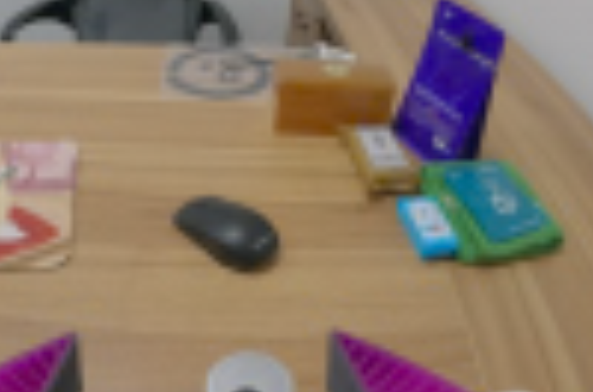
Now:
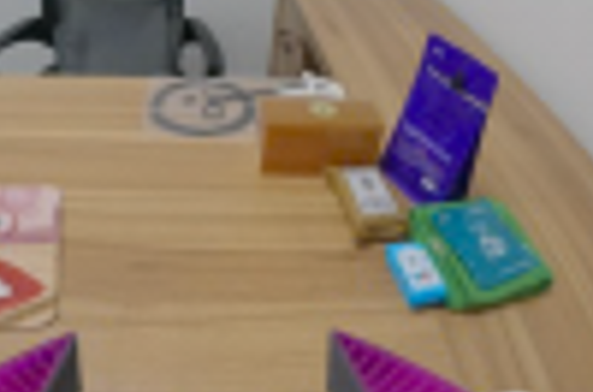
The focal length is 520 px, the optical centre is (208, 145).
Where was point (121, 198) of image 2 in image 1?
[137, 152]
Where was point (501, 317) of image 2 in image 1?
[512, 273]
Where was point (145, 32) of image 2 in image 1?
[163, 11]
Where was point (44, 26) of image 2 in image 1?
[62, 6]
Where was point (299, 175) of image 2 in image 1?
[312, 133]
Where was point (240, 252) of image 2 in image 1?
[253, 202]
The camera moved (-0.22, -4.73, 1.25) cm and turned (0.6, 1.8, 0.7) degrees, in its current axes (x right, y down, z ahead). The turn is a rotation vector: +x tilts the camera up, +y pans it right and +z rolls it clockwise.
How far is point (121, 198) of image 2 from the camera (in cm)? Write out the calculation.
Match in image 1: (137, 152)
Lens distortion: small
With the camera's turn undone = (137, 152) rotated by (-0.6, -1.8, -0.7) degrees = (120, 158)
Shift in y = 158 - 198 = -40 px
Pixels from centre = 158 - 145 = 13 px
Depth = (focal length · move down - pixels from centre · move ahead) / shift = (520 · (-4.73) - 13 · 1.25) / (-40) = (-2459.6 - 16.25) / (-40) = -2475.85 / (-40) = 61.9 cm
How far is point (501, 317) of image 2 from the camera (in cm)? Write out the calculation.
Match in image 1: (512, 273)
Lens distortion: too large to triangulate
Estimated depth ≈ 47.1 cm
